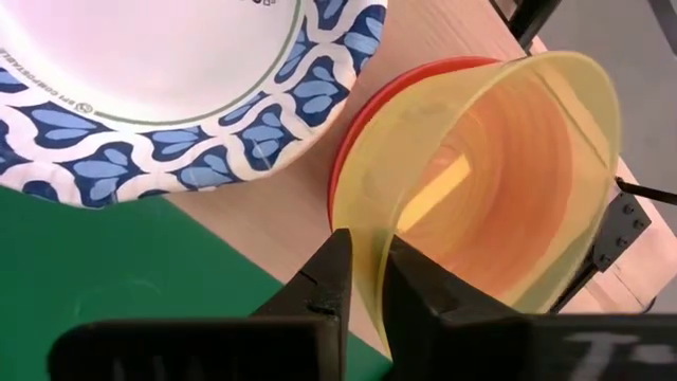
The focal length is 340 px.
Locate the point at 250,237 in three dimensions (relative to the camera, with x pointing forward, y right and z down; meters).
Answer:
(0.196, -0.049, 0.026)

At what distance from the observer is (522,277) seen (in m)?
0.154

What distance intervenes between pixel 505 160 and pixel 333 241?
0.110 m

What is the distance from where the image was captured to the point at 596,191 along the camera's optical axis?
14.4 centimetres

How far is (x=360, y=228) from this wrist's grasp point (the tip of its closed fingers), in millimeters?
8

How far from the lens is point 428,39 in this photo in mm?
190

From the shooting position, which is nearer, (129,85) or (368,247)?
(368,247)

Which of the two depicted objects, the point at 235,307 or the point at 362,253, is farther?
the point at 235,307

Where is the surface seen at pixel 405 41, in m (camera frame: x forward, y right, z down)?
(0.187, 0.038, -0.082)

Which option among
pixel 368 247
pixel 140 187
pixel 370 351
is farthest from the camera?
pixel 370 351

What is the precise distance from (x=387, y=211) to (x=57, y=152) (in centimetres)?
12.6

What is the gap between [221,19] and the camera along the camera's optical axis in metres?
0.166

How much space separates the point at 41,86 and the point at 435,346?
0.601 ft

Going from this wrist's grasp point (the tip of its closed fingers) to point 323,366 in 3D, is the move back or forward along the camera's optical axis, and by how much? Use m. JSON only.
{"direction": "back", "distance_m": 0.073}

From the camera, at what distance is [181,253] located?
0.690 ft

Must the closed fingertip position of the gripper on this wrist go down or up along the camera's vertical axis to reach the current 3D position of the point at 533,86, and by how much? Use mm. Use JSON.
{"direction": "up", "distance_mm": 59}

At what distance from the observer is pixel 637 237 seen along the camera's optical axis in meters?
0.301

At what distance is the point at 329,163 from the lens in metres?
0.194

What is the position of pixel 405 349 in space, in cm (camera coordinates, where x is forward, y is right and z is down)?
(7.7, 1.6, 3.5)

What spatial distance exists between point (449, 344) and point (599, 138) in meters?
0.125

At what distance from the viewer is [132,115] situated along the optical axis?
164 mm

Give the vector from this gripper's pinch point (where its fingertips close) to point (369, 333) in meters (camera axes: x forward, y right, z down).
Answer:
(0.120, 0.012, 0.076)

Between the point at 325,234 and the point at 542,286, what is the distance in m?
0.112

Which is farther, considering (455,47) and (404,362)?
(455,47)

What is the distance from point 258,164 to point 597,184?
142 mm

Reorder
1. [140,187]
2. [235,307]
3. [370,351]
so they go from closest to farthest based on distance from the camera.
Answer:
[140,187] → [235,307] → [370,351]

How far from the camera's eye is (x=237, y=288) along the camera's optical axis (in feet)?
0.721
